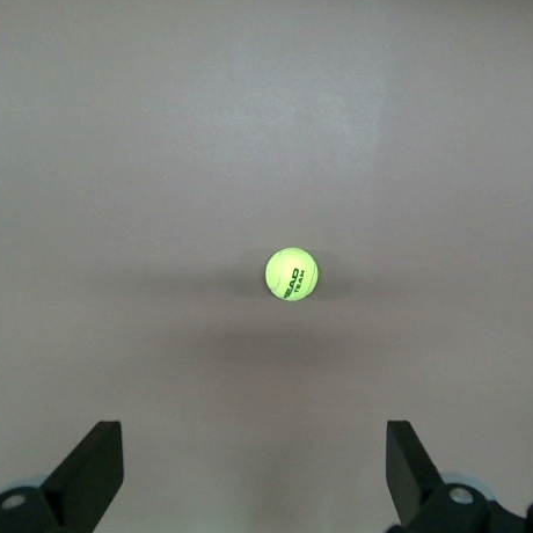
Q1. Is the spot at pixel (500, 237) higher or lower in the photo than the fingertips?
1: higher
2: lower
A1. 1

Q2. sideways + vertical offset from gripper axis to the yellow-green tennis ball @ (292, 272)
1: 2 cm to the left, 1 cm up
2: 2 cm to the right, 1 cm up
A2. 2

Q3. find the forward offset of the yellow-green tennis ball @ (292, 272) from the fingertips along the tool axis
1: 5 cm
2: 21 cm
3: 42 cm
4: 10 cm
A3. 3

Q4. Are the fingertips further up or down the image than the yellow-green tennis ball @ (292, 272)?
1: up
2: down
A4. 2

